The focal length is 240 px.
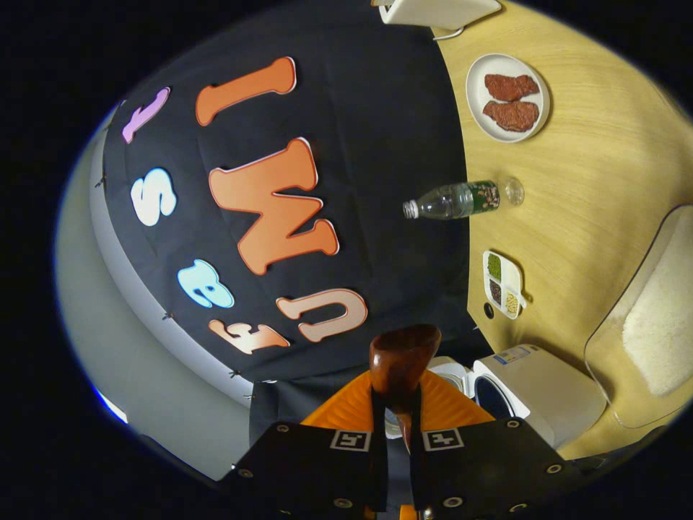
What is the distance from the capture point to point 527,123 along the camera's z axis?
0.210 m

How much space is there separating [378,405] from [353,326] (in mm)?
885

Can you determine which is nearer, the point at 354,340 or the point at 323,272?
the point at 323,272

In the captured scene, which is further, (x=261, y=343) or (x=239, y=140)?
(x=261, y=343)

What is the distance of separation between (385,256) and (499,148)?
1.643 feet

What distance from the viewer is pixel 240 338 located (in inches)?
38.10

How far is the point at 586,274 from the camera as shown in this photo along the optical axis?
199 millimetres

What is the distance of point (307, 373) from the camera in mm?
1133

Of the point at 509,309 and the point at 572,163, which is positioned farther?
the point at 509,309

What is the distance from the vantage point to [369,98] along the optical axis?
44.1 centimetres

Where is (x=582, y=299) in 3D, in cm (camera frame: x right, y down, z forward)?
(36.0, 7.0, 21.2)

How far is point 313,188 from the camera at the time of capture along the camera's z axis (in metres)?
0.594

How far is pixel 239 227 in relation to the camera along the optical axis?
2.133 ft

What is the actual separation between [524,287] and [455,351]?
82.1 cm

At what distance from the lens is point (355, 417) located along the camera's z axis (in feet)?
0.259

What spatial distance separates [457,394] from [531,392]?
255mm

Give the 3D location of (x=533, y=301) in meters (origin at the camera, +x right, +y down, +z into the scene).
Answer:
(0.390, 0.101, 0.365)

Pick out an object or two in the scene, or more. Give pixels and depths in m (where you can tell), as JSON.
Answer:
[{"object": "cooker", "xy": [539, 390], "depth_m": 0.184}, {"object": "table", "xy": [600, 181]}]
